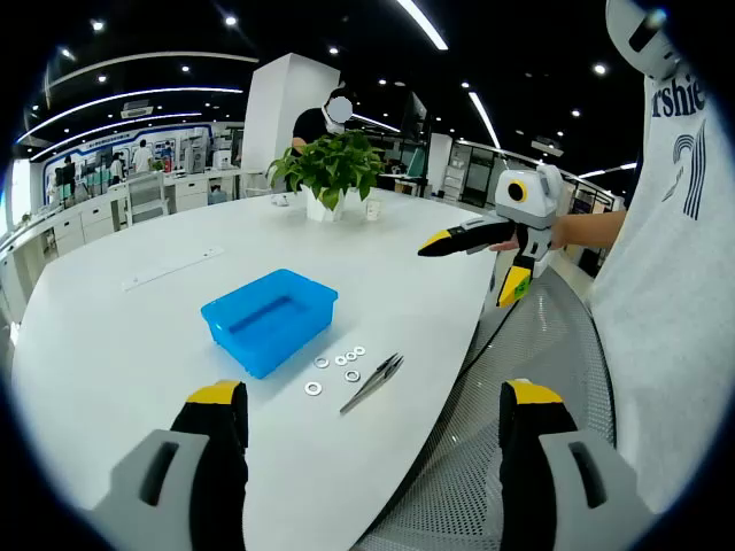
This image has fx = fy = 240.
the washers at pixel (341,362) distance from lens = 30 cm
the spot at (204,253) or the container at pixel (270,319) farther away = the spot at (204,253)
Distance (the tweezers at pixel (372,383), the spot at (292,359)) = 11 cm
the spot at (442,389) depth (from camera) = 27 cm
